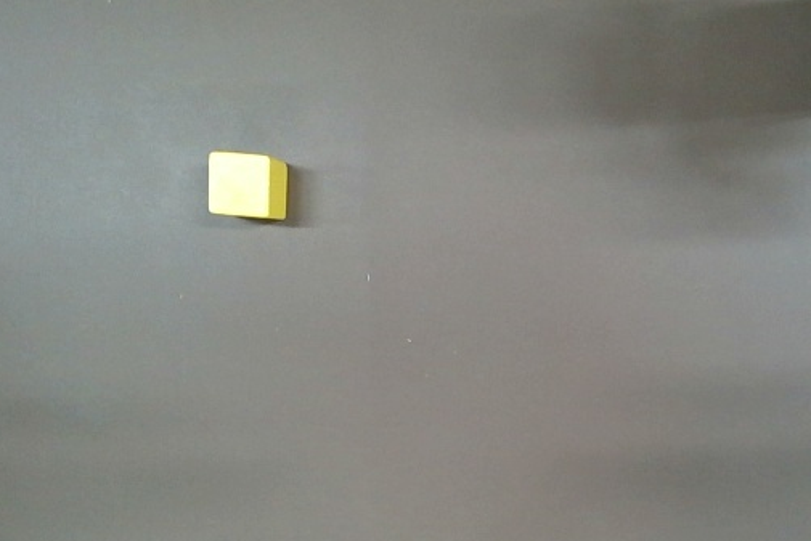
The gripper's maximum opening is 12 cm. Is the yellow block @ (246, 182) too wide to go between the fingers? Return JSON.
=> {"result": false}
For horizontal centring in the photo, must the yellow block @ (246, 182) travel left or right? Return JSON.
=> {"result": "right"}
